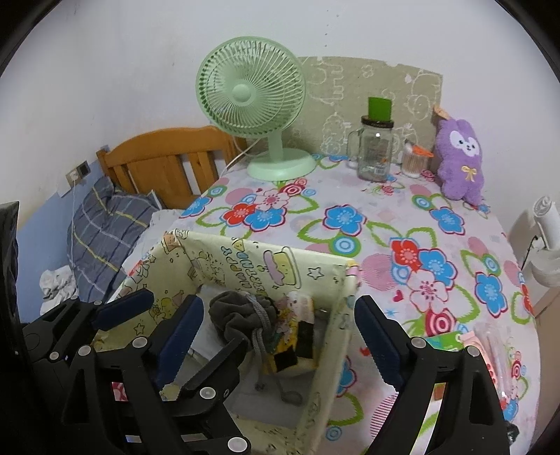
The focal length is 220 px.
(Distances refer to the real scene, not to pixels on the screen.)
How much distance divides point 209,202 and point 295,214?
0.636 feet

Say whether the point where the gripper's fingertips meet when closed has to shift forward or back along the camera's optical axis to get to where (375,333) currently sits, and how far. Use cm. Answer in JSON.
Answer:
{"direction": "back", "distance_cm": 4.5}

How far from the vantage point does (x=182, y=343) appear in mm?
81

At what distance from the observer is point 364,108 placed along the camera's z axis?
0.447 meters

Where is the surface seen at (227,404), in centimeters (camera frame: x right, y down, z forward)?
(-4.9, 15.9, 16.0)

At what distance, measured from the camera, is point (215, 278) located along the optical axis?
240 millimetres

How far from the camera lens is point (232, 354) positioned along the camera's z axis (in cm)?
9.4

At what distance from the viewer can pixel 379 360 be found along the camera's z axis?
0.076 metres

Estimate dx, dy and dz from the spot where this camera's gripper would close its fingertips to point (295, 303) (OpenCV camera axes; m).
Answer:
(0.014, 0.020, 0.054)

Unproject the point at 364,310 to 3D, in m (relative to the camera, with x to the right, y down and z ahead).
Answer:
(0.044, 0.036, 0.099)

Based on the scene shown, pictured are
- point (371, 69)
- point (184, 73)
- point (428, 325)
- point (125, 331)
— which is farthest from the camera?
point (184, 73)

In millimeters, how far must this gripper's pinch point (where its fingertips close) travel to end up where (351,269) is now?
64

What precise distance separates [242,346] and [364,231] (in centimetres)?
28.2

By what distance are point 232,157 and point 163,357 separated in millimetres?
646

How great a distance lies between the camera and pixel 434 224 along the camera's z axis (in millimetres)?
319

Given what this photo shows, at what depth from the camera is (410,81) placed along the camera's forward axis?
346 mm

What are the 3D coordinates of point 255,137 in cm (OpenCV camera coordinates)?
(-4.7, -21.1, 40.7)

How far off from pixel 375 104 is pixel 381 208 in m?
0.214

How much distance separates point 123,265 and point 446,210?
0.792m

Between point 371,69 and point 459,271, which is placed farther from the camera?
point 371,69

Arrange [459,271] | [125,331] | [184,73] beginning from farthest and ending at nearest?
[184,73] > [459,271] > [125,331]

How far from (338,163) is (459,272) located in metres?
0.391

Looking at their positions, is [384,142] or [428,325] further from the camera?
[384,142]

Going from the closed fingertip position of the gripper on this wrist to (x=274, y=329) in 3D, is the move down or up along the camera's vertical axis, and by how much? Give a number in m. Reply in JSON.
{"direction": "down", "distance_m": 0.048}

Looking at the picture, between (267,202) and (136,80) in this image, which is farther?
(136,80)

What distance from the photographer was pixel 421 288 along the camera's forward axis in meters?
0.234

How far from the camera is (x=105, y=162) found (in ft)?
2.858
